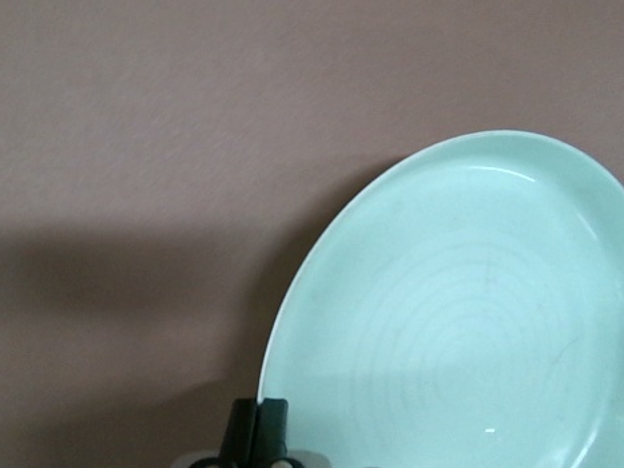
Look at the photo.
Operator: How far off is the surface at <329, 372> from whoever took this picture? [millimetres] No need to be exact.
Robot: 176
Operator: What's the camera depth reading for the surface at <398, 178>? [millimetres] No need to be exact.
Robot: 173
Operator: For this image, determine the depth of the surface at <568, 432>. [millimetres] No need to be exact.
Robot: 218
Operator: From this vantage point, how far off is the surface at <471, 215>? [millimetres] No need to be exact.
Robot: 188
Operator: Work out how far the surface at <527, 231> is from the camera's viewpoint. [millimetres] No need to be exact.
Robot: 198
